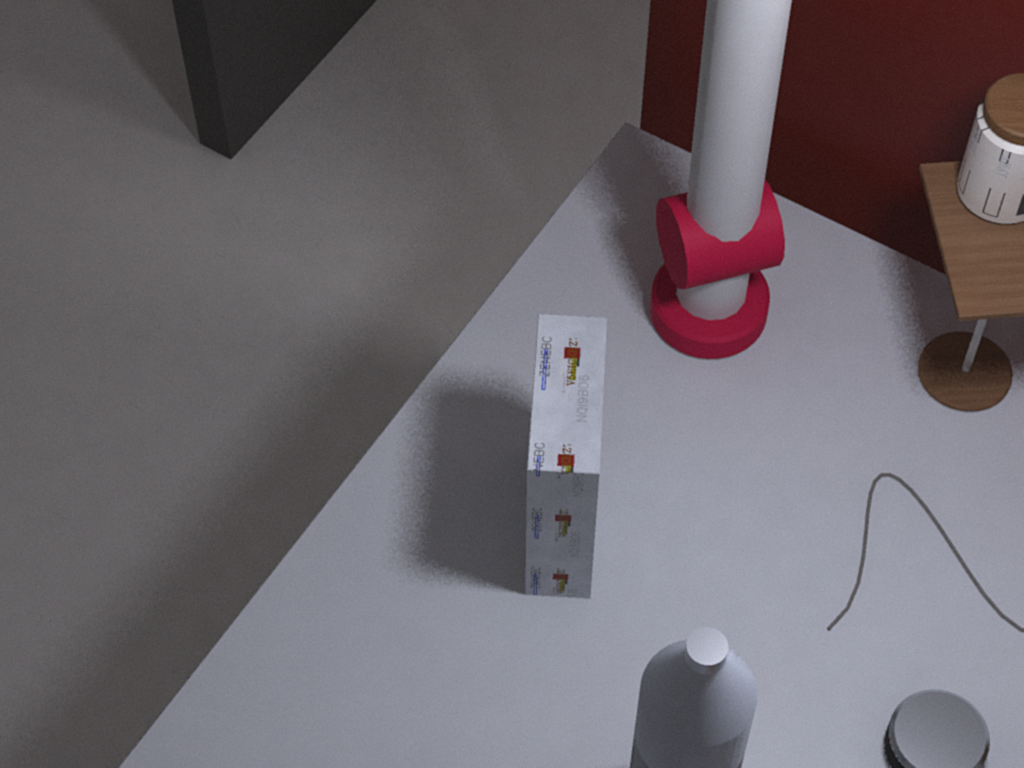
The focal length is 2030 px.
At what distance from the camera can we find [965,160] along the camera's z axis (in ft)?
5.746

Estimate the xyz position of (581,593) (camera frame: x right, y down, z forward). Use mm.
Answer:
(62, 187, 1810)

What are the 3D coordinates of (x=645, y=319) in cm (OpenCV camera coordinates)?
(13.1, -6.3, 198.4)

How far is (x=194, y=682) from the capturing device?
1.772 meters

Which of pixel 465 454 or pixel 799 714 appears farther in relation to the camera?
pixel 465 454

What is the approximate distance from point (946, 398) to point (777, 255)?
22.3 cm

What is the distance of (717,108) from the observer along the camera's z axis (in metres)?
1.700

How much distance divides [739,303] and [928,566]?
0.308 meters

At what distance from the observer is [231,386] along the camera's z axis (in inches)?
106.90

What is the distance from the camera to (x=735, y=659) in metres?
1.498

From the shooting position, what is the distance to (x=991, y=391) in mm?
1929

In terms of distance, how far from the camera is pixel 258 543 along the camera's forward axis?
258.5cm

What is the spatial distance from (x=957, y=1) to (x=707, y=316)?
14.59 inches

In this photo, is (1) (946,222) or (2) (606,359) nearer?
(1) (946,222)

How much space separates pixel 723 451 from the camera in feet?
6.239

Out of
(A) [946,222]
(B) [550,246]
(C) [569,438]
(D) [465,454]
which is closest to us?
(C) [569,438]

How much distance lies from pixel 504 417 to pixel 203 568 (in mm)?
775

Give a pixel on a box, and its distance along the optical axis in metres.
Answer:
(564, 454), 1.643 metres
